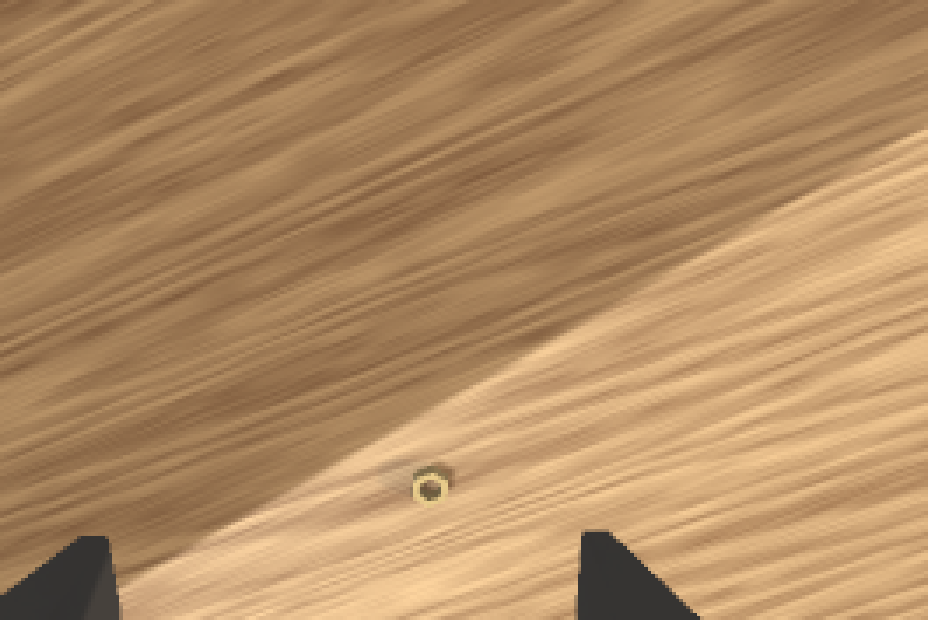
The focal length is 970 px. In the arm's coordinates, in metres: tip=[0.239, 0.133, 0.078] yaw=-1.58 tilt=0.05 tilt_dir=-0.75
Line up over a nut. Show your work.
Nut: pixel (428, 495)
Where the gripper would land: (360, 302)
Gap right in the picture ≈ 0.019 m
Gap up in the picture ≈ -0.056 m
Picture right, in the arm's axes = (cos(yaw), sin(yaw)) = (cos(-1.58), sin(-1.58)) = (-0.009, -1.000)
Picture up, in the arm's axes = (-sin(yaw), cos(yaw)) = (1.000, -0.009)
Move = gap right × picture right + gap up × picture up = 0.019 × (-0.009, -1.000) + (-0.056) × (1.000, -0.009) = (-0.056, -0.018) m
Goal = tip + move = (0.239, 0.133) + (-0.056, -0.018) = (0.183, 0.115) m
Length of the move = √((-0.056)² + (-0.018)²) = 0.059 m
Lined up to begin with (within 0.02 m)? 0.059 ≥ 0.02, so no
